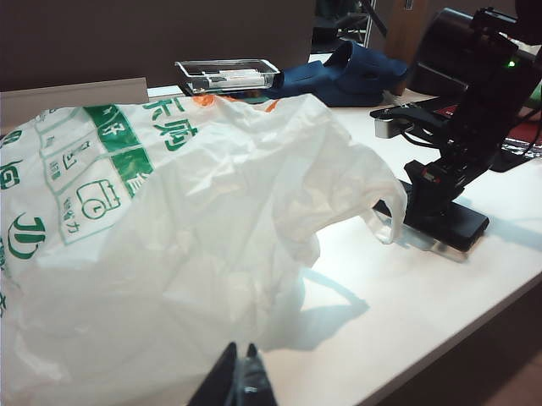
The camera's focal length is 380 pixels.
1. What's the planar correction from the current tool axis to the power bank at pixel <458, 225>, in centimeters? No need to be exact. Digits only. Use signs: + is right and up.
21, -16
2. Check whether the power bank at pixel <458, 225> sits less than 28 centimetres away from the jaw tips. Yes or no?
no
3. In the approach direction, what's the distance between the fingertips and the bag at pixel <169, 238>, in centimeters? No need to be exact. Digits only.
12
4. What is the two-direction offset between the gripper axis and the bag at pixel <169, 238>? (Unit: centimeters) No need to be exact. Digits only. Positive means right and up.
-5, -5
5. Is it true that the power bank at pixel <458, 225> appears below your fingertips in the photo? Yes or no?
no
